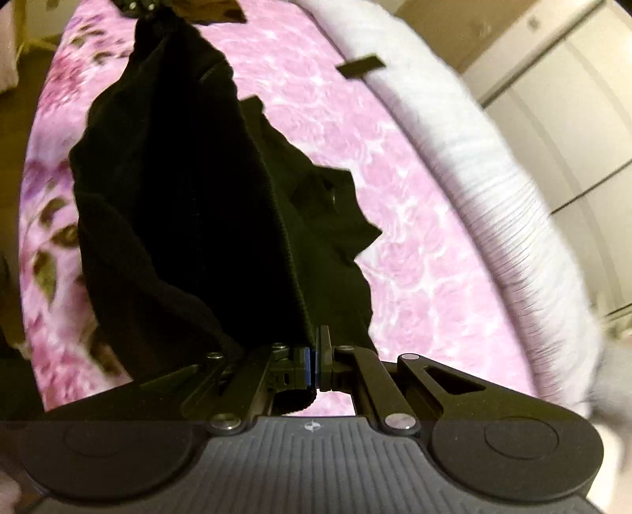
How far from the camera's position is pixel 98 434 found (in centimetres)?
4.4

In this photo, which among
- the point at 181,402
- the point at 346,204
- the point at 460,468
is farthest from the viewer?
the point at 346,204

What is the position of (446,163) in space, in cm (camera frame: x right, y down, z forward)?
(35.4, -28.1, 69.3)

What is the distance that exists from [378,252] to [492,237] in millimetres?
342

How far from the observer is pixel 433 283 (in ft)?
1.962

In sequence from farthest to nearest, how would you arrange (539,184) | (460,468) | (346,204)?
1. (539,184)
2. (346,204)
3. (460,468)

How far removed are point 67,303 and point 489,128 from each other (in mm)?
1140

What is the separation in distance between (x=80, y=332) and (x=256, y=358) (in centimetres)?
32.9

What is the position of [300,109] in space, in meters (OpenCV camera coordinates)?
(-0.028, -0.372, 0.619)

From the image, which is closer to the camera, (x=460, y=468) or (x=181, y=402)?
(x=460, y=468)

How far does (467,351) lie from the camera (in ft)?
1.894

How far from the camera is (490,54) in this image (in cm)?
129.3

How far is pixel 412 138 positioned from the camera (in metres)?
0.747

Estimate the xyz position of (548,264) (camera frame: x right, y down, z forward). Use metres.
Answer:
(0.688, -0.014, 0.662)

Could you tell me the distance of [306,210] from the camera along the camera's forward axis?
0.494 metres

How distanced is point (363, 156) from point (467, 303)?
1.366 ft

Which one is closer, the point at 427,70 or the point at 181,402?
the point at 181,402

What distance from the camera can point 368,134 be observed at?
69.1cm

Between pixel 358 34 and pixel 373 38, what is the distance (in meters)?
0.055

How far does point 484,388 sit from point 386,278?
0.489 metres

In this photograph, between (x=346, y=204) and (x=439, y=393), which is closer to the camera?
(x=439, y=393)

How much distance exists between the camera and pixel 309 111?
0.628 meters

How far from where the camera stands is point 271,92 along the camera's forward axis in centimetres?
60.2
